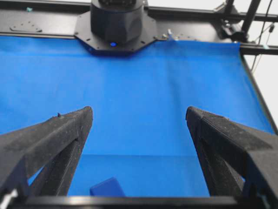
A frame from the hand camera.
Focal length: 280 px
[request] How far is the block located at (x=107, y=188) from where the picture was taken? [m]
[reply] about 0.381 metres
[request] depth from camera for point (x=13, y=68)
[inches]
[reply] about 22.6 inches
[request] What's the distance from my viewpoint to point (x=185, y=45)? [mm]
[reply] about 646 millimetres
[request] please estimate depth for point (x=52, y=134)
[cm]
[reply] about 11.1 centimetres
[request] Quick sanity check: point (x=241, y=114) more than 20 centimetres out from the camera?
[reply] yep
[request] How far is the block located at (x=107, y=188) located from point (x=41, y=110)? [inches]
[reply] about 8.2 inches
